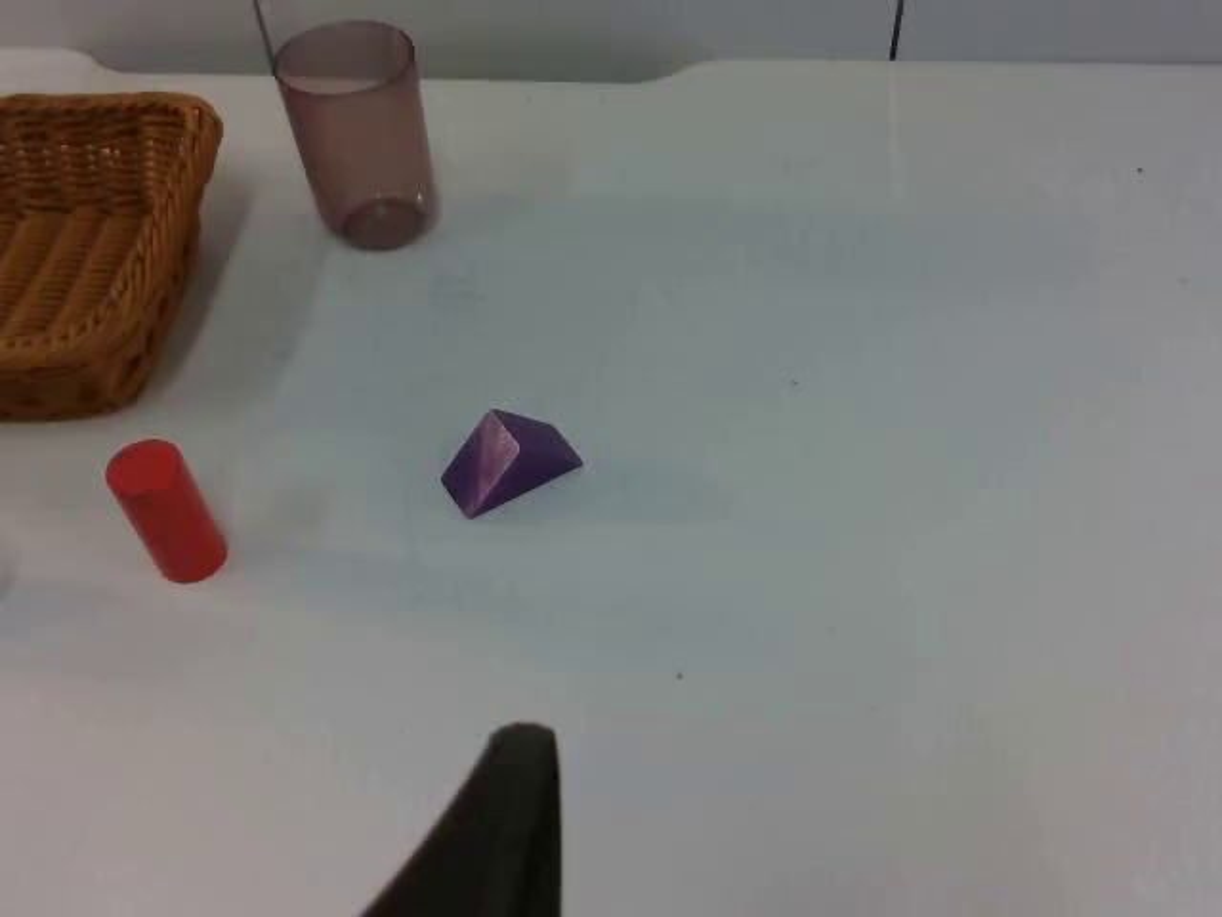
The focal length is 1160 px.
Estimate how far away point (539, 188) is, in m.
0.656
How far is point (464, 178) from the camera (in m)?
0.664
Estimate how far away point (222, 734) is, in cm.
42.3
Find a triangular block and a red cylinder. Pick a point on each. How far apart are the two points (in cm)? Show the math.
Triangular block: pixel (508, 463), depth: about 48.3 cm
Red cylinder: pixel (165, 509), depth: about 43.7 cm
Gap across the image: about 12.5 cm
Depth gap = 48.3 - 43.7 = 4.6 cm
Straight-line distance = sqrt(gap across the image^2 + depth gap^2) = sqrt(12.5^2 + 4.6^2) = 13.3 cm
